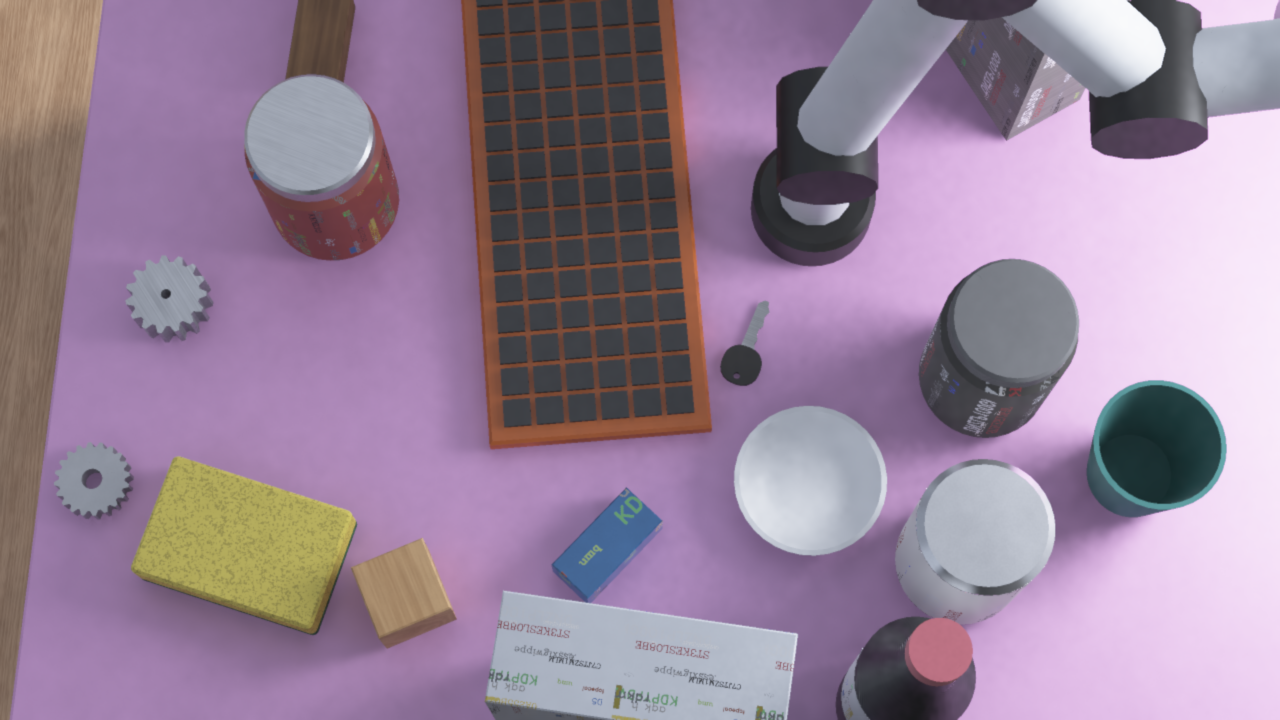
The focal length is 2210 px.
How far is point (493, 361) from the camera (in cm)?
129.7
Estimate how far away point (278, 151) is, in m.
1.224
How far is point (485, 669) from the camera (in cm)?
126.3
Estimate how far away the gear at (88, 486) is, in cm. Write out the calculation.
True size ≈ 4.2 cm
Endpoints: (70, 508), (117, 453)
Apparent size = √((117 - 70)² + (508 - 453)²) = 72 px
Depth = focal length · true size / apparent size = 2210 · 4.2 / 72 = 128.9 cm
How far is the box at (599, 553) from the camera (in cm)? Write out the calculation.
True size ≈ 6.4 cm
Endpoints: (568, 586), (646, 506)
Apparent size = √((646 - 568)² + (586 - 506)²) = 112 px
Depth = focal length · true size / apparent size = 2210 · 6.4 / 112 = 126.3 cm
